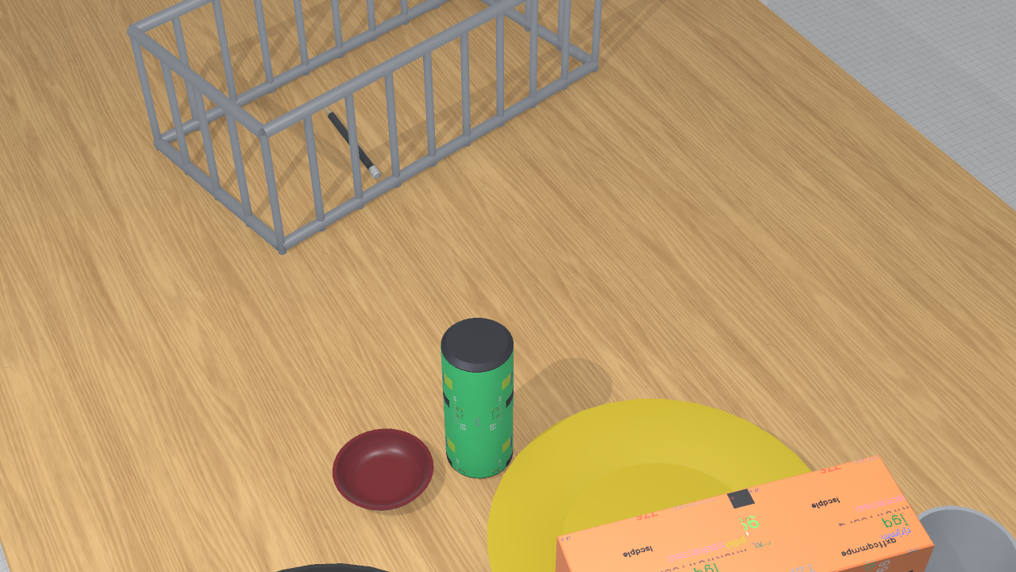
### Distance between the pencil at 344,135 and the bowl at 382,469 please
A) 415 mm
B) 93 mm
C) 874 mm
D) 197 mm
A)

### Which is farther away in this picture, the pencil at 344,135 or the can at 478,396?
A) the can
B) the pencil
B)

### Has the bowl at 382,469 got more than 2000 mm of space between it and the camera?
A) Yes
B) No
B)

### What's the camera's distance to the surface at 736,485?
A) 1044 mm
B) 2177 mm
A)

